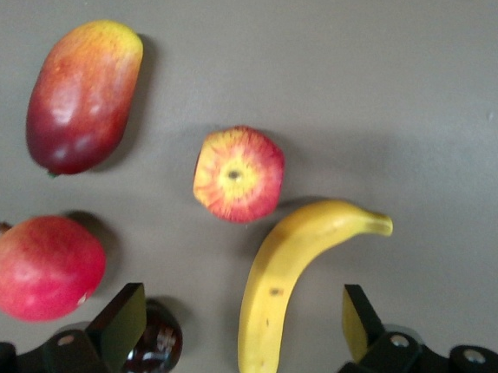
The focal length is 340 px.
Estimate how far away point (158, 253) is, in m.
0.298
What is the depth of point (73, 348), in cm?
10.1
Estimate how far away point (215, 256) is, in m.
0.301
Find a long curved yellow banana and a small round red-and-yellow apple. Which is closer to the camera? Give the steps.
Long curved yellow banana: at (288, 281), depth ≈ 26.8 cm
Small round red-and-yellow apple: at (239, 175), depth ≈ 23.0 cm
Comparison: 23.0 < 26.8
Closer: small round red-and-yellow apple
